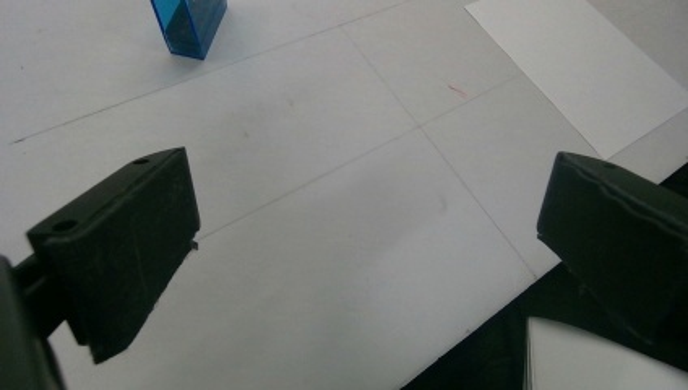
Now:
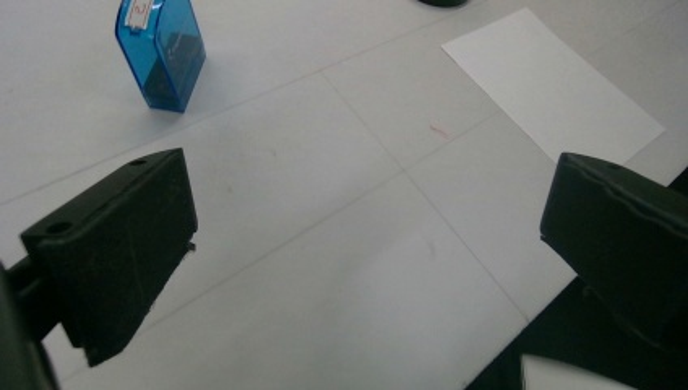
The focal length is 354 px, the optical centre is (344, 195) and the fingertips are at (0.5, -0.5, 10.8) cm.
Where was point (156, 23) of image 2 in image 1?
out of view
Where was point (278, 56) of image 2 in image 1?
[299, 8]
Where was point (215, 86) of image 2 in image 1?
[235, 35]
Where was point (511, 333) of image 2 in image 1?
[518, 290]
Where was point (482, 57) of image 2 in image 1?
[507, 20]
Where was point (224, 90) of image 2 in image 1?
[245, 39]
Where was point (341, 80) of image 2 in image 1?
[361, 36]
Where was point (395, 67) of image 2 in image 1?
[416, 25]
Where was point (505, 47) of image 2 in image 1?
[531, 11]
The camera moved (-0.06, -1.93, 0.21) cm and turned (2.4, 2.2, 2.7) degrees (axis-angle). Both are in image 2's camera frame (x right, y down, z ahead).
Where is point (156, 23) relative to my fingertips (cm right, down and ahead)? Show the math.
Same point in image 1: out of view, so can't triangulate
Estimated depth ≈ 16.6 cm
Right of the camera = (x − centre x) × depth / focal length = (156 − 344) × 16.6 / 354 = -8.8 cm
Down from the camera = (y − centre y) × depth / focal length = (23 − 195) × 16.6 / 354 = -8.1 cm
From the fingertips = (right, down, depth) − fingertips = (-8.8, -8.1, 16.6) − (0.5, -0.5, 10.8) = (-9.3, -7.6, 5.8) cm
Between the fingers? no
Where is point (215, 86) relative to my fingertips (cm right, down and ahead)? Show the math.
Same point in image 1: (235, 35)
Lens distortion: small
With the camera's turn undone = (235, 35) rotated by (-2.4, -2.2, -2.7) degrees = (215, 56)
Shift in y = 56 − 86 = -30 px
Pixels from centre = 56 − 195 = -139 px
Depth = (focal length × move down − pixels from centre × move ahead) / shift = (354 × (-1.93) − (-139) × 0.21) / (-30) = (-683.22 − (-29.19)) / (-30) = -654.03 / (-30) = 21.8 cm
Right of the camera = (x − centre x) × depth / focal length = (215 − 344) × 21.8 / 354 = -7.9 cm
Down from the camera = (y − centre y) × depth / focal length = (86 − 195) × 21.8 / 354 = -6.7 cm
From the fingertips = (right, down, depth) − fingertips = (-7.9, -6.7, 21.8) − (0.5, -0.5, 10.8) = (-8.4, -6.2, 11.0) cm
Between the fingers? no
